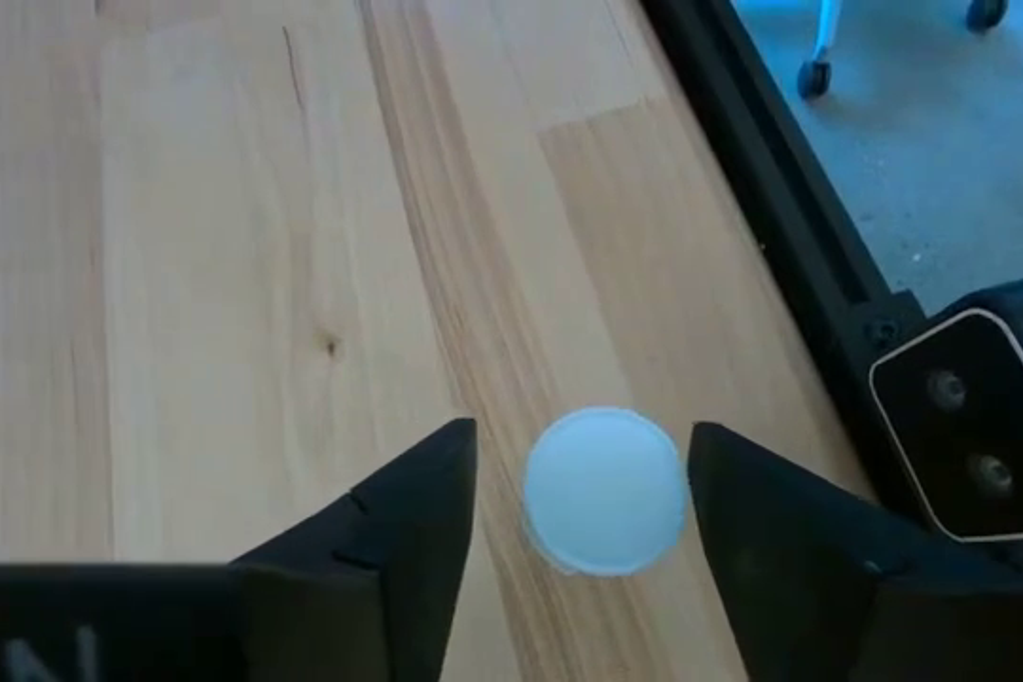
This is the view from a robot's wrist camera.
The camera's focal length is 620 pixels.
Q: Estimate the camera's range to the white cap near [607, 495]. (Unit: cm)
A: 9.5
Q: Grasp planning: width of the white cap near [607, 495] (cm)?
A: 2.5
